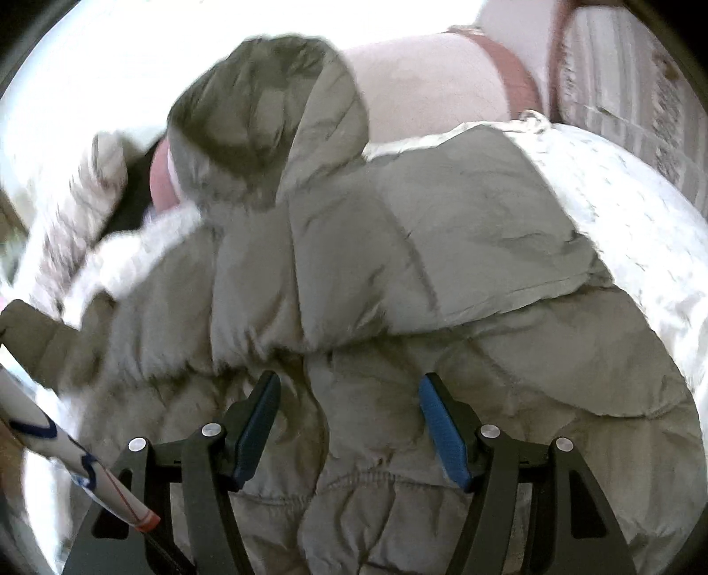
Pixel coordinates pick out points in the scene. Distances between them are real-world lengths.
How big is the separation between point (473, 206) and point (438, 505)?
0.553 ft

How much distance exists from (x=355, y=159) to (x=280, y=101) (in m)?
0.159

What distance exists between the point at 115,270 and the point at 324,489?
0.616m

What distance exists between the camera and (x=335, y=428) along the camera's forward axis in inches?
5.04

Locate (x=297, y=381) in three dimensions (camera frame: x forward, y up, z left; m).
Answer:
(0.153, -0.046, 0.031)

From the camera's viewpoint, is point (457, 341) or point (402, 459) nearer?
point (402, 459)

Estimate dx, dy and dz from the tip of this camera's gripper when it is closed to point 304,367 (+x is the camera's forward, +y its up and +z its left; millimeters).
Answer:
(31, -2, 29)

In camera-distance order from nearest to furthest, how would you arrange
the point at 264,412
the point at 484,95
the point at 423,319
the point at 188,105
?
the point at 264,412
the point at 423,319
the point at 188,105
the point at 484,95

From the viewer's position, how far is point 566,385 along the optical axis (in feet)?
0.314

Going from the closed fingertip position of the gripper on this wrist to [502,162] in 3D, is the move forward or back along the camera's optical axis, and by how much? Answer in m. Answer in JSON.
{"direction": "forward", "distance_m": 0.043}

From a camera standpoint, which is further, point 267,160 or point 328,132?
point 267,160

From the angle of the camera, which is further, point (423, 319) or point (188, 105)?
point (188, 105)

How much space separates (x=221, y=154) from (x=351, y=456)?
39.9cm

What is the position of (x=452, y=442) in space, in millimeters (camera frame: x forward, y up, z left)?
(74, -44, -32)

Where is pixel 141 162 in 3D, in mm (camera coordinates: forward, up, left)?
(476, 361, 534)

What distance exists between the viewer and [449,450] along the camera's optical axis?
75 mm

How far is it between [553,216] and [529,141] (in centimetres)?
28.8

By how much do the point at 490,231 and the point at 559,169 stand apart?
9.54 inches

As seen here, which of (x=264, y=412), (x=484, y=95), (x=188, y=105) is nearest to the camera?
(x=264, y=412)

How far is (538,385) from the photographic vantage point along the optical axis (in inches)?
4.10

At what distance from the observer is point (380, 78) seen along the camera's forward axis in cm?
33.4

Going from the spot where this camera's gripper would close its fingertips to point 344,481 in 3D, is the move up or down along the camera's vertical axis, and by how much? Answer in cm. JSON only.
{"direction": "down", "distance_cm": 4.6}

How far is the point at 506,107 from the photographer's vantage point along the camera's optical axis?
1.118 feet

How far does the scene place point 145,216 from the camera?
503mm

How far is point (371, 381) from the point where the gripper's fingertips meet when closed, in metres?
0.017

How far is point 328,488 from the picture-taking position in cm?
10.8

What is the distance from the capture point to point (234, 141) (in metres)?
0.315
